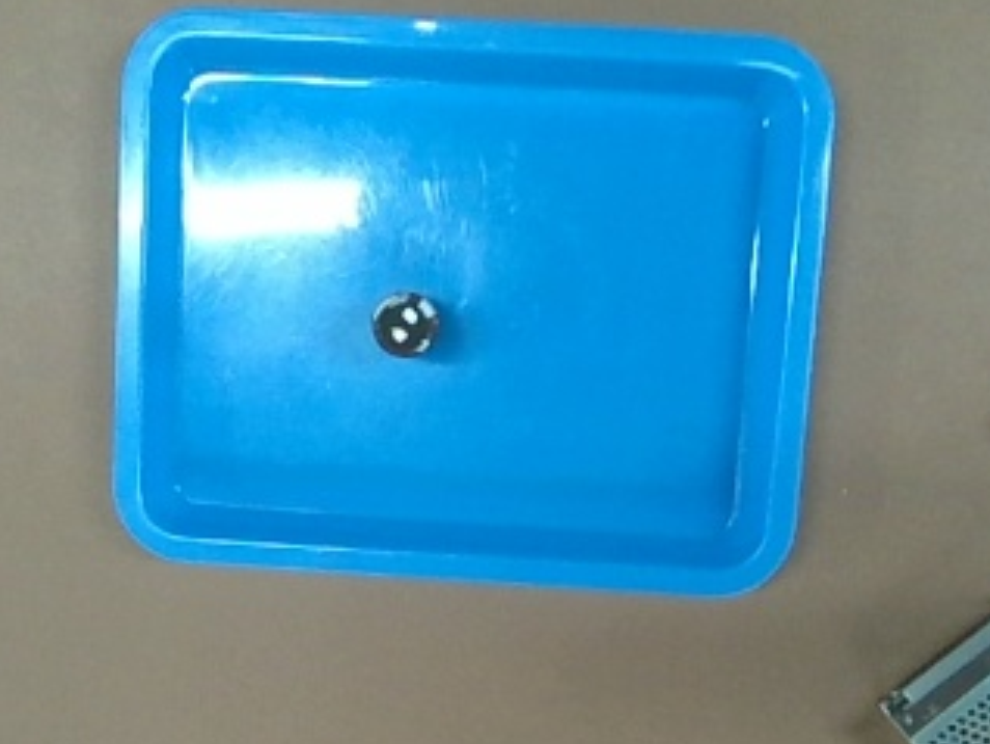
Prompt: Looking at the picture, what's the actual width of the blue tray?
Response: The width across the blue tray works out to 0.334 m.

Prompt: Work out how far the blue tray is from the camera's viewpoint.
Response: From where the picture was taken, the blue tray is about 0.594 m away.

